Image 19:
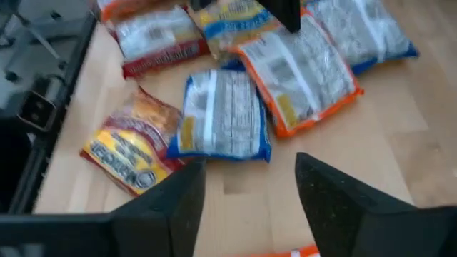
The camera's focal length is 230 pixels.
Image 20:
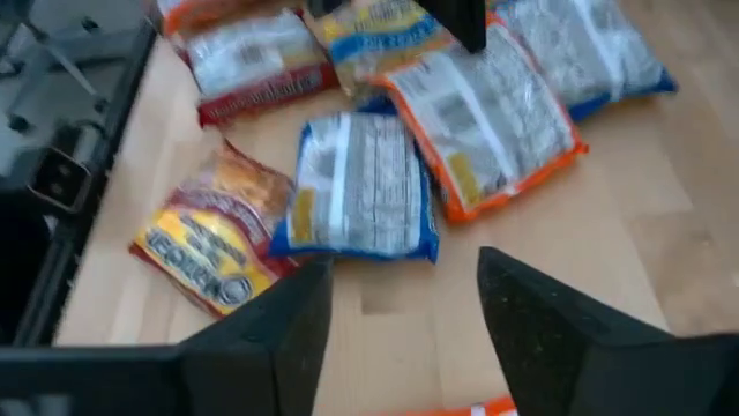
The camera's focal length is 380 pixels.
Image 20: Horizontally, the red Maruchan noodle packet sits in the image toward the left.
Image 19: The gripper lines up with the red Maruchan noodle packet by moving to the left.
